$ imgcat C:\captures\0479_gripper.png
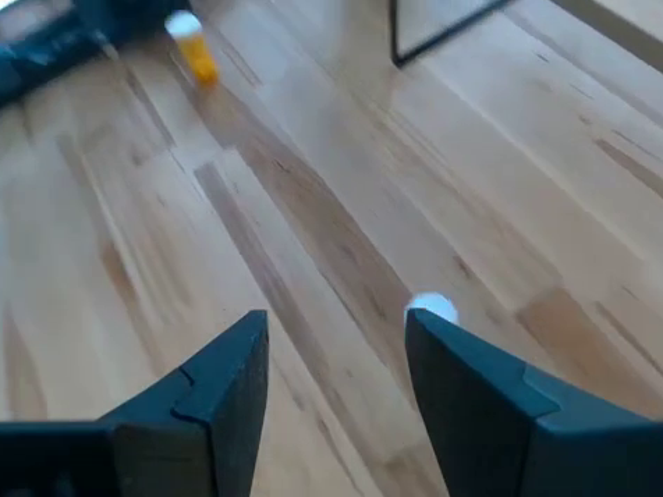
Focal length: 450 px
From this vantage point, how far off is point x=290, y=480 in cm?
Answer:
27.8 centimeters
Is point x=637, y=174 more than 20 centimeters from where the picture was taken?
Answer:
yes
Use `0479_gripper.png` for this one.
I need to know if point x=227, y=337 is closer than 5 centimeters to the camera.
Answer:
no
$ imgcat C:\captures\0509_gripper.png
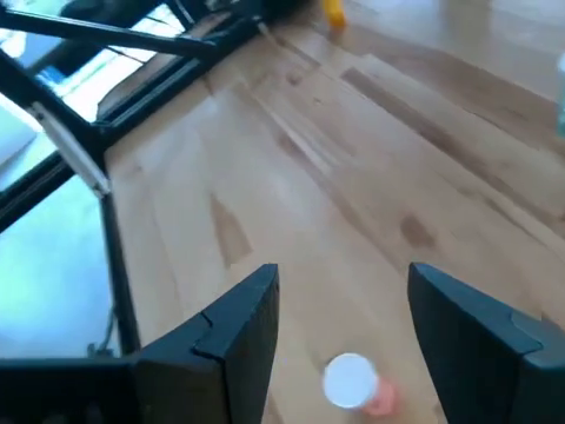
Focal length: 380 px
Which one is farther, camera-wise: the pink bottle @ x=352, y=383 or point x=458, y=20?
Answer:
point x=458, y=20
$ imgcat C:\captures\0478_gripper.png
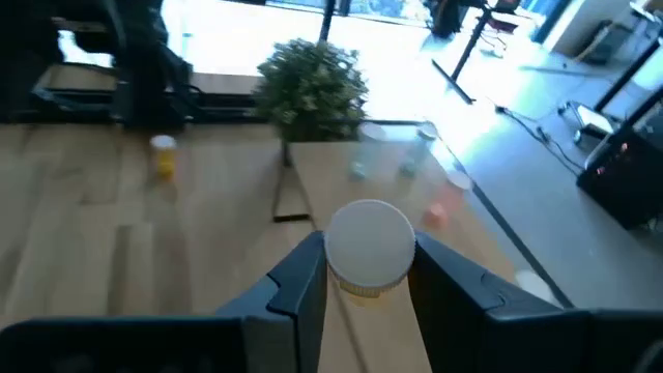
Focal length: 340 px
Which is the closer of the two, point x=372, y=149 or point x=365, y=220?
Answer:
point x=365, y=220
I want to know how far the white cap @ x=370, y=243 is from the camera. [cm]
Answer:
9.3 centimeters
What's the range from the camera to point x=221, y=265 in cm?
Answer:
43.3 centimeters
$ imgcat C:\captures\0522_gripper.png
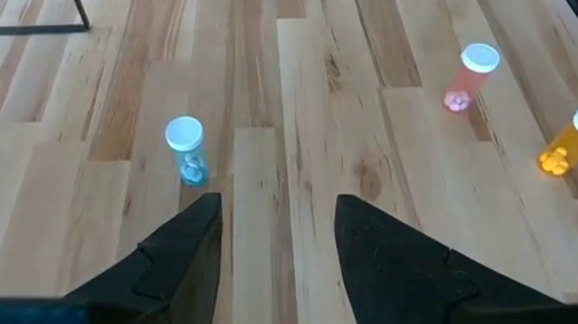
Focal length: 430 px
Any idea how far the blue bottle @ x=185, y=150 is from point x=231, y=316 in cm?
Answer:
11.9 centimeters
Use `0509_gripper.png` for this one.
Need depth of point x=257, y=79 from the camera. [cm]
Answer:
51.9 centimeters
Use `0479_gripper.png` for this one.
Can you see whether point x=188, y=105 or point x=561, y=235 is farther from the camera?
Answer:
point x=188, y=105
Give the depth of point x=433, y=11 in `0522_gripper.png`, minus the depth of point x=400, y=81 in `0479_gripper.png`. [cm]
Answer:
6.8 centimeters
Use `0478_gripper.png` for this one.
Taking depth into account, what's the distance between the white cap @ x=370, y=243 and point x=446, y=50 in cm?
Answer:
394.4 centimeters
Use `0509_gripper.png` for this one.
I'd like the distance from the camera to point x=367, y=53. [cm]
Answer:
43.6 centimeters
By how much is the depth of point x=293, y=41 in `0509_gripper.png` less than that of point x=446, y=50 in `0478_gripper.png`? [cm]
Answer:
303.6 centimeters
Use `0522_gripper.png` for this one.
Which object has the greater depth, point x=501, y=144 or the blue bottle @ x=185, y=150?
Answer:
point x=501, y=144
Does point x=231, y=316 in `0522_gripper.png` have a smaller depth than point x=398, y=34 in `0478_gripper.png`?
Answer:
yes
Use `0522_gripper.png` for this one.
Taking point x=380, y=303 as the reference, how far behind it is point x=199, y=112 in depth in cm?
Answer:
30.4 centimeters
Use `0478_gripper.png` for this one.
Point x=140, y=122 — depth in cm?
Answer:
57.0 centimeters
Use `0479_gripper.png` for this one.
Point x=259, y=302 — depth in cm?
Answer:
33.3 centimeters
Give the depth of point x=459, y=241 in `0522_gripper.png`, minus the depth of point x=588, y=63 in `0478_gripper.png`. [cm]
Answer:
-421.4 centimeters
